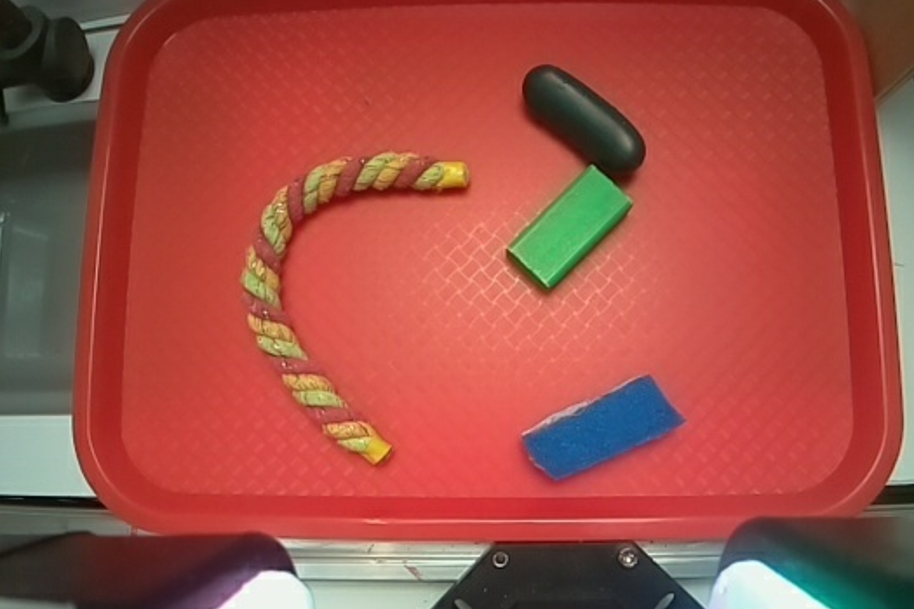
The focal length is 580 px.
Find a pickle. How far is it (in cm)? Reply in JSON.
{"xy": [585, 120], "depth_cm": 27.7}
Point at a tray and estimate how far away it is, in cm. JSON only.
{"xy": [479, 503], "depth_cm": 27.5}
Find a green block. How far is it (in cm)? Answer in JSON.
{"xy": [570, 228], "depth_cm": 27.8}
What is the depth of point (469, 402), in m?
0.283
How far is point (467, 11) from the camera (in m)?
0.306
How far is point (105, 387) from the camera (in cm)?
28.1
